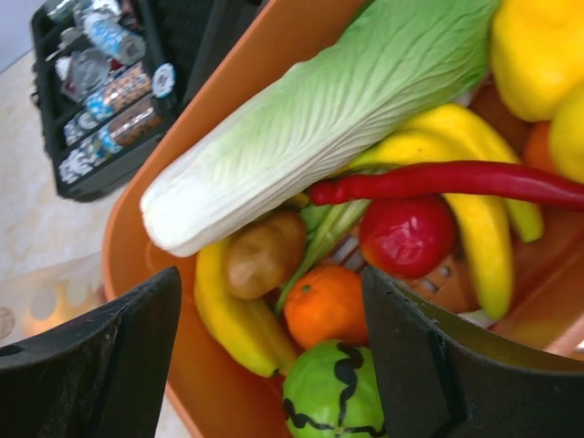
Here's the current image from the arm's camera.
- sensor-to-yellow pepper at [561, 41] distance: 24 centimeters
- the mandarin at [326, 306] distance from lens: 31 centimeters
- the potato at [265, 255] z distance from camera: 32 centimeters
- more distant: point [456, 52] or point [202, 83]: Point [202, 83]
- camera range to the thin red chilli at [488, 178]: 24 centimeters
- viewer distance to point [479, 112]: 33 centimeters
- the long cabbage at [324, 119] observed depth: 26 centimeters
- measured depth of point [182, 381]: 27 centimeters
